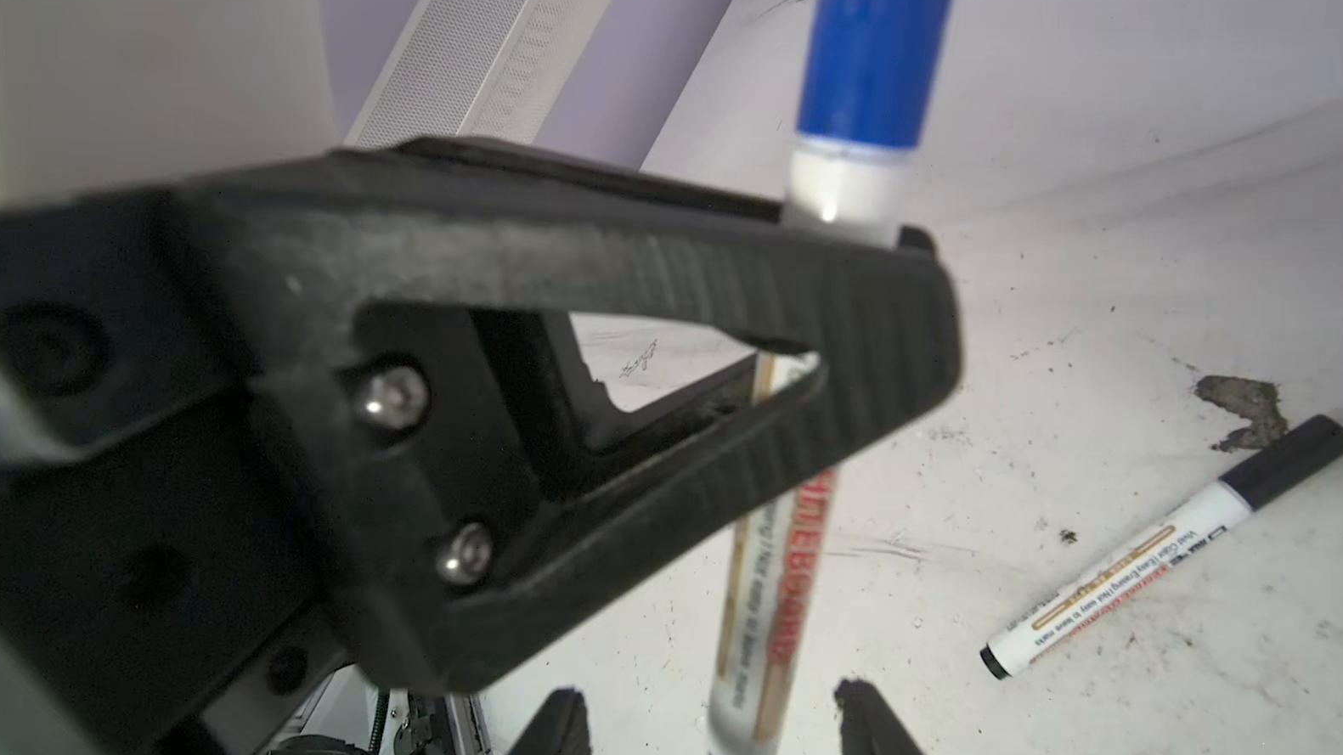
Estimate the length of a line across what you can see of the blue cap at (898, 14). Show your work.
Physical size ≈ 1.2 cm
Edges: (818, 1), (944, 23)
Size in pixels = √((944 − 818)² + (23 − 1)²) = 128 px
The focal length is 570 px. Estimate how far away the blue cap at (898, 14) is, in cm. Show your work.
Depth = focal length × physical size ÷ size in pixels = 570 × 1.2 ÷ 128 = 5.3 cm
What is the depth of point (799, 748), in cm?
27.8
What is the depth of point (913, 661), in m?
0.26
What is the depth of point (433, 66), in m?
0.48
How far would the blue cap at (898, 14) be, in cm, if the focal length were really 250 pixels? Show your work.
Depth = focal length × physical size ÷ size in pixels = 250 × 1.2 ÷ 128 = 2.3 cm
